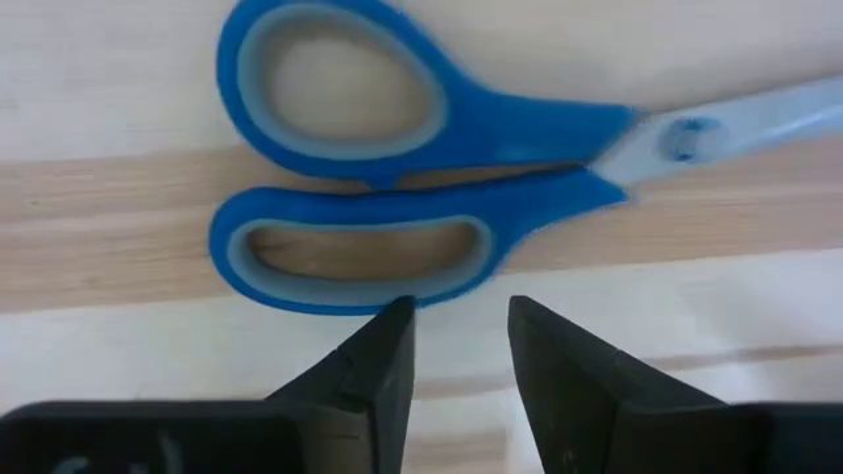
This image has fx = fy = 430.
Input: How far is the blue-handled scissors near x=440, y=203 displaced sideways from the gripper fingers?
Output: 0.6 centimeters to the left
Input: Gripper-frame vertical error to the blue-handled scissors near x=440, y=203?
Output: 2.8 centimeters up
